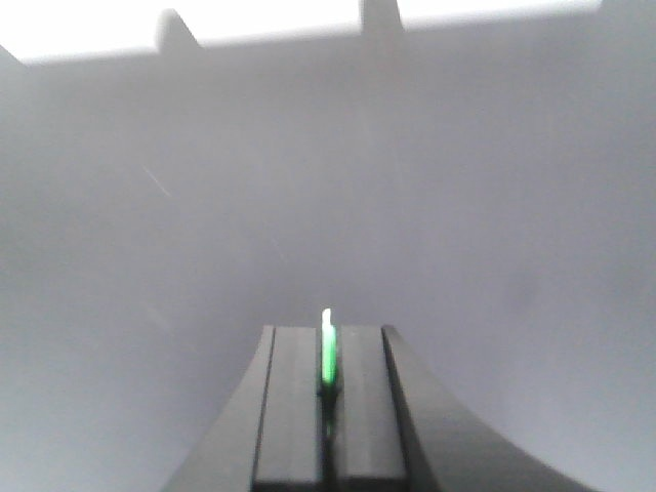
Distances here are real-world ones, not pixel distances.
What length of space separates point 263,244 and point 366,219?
66mm

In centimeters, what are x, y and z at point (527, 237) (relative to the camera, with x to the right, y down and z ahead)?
(11.4, 0.4, 29.0)

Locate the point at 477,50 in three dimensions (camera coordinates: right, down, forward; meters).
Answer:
(0.104, -0.125, 0.355)

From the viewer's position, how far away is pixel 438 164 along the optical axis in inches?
12.73

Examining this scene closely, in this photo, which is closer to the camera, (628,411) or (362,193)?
(628,411)

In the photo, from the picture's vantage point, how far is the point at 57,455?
271mm

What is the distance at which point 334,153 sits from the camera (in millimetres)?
344

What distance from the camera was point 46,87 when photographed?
1.434 feet

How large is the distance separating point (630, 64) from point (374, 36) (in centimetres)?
17.0

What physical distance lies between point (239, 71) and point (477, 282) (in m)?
0.25

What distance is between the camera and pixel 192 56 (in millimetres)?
414

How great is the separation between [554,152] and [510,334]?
0.401ft

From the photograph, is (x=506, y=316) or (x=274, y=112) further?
(x=274, y=112)

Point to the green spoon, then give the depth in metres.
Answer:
[328,358], 0.108 metres

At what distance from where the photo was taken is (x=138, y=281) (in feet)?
1.07

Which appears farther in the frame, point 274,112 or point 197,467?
point 274,112

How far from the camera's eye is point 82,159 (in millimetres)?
390

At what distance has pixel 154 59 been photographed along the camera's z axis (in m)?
0.42
